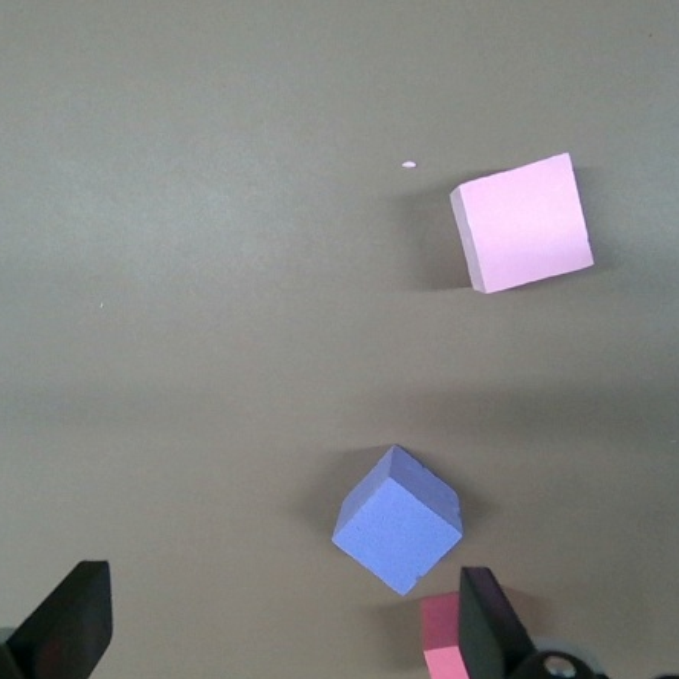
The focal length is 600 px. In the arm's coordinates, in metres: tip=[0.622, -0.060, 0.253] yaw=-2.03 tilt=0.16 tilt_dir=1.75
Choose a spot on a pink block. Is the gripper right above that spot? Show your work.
Pink block: pixel (438, 610)
Going straight down, the gripper lands at: (355, 395)
Error right in the picture ≈ 0.059 m
Error up in the picture ≈ -0.155 m
Picture right, in the arm's axes = (cos(yaw), sin(yaw)) = (cos(-2.03), sin(-2.03)) = (-0.443, -0.896)
Picture up, in the arm's axes = (-sin(yaw), cos(yaw)) = (0.896, -0.443)
Move = error right · picture right + error up · picture up = 0.059 · (-0.443, -0.896) + (-0.155) · (0.896, -0.443) = (-0.165, 0.016) m
Goal = tip + move = (0.622, -0.060) + (-0.165, 0.016) = (0.457, -0.044) m
Distance to move = √((-0.165)² + 0.016²) = 0.166 m
Lined up (within 0.02 m)? 0.166 ≥ 0.02, so no
